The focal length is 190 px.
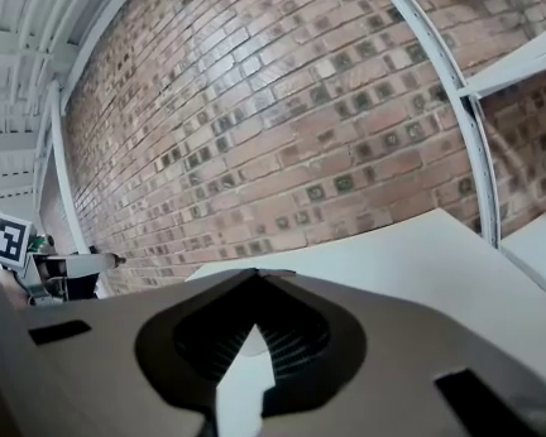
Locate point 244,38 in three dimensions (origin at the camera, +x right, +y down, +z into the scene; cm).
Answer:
(-8.1, -55.7, 42.5)

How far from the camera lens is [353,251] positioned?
45.7 cm

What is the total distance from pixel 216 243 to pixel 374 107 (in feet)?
2.214

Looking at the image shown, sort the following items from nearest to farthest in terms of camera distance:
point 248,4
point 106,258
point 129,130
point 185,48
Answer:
point 106,258 → point 248,4 → point 185,48 → point 129,130

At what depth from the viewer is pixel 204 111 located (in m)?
0.558

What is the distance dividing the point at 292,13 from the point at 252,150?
0.448 meters

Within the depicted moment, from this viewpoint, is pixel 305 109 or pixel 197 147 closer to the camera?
pixel 305 109

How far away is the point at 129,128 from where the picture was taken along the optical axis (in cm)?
72.6

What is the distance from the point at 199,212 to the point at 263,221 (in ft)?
0.878

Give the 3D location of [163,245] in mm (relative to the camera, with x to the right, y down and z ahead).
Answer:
(-524, 150, 858)

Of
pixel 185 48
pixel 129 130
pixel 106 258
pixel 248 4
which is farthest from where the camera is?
pixel 129 130

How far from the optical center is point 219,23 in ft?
1.392

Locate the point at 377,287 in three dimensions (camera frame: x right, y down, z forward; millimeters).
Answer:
(180, 125, 319)

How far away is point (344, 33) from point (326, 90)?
174 millimetres

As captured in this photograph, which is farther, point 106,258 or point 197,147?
point 197,147

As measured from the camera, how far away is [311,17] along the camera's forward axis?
346mm

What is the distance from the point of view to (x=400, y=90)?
36.1cm

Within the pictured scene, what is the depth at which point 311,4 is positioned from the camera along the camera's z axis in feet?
1.077

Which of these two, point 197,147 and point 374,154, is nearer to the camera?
point 374,154

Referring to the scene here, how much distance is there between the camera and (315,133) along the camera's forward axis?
1.540 ft

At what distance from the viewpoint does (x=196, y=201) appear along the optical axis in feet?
2.260

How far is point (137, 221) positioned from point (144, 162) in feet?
1.152

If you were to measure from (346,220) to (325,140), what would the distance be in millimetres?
225
